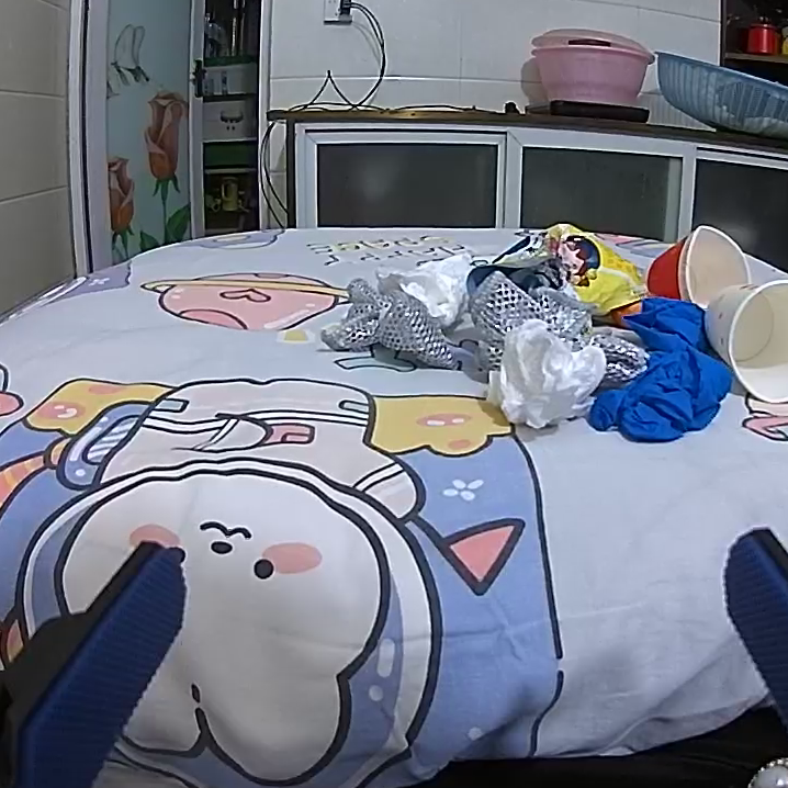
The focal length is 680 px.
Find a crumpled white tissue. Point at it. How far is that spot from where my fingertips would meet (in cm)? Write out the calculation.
Where the fingertips would meet: pixel (451, 534), depth ≈ 13.1 cm
Crumpled white tissue: pixel (543, 373), depth ≈ 31.7 cm
Ahead = object depth - fingertip depth = 31.7 - 13.1 = 18.6 cm
Right of the fingertips ≈ 4.3 cm
Down from the fingertips ≈ -2.7 cm
Total distance = √(ahead² + right² + down²) = √(18.6² + 4.3² + (-2.7)²) = 19.3 cm
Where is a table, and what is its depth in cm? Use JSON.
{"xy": [256, 576], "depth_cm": 22.5}
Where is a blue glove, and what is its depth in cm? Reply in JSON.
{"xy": [664, 379], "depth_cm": 33.9}
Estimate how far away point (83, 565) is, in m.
0.214
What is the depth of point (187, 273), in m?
0.618
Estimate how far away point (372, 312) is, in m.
0.433
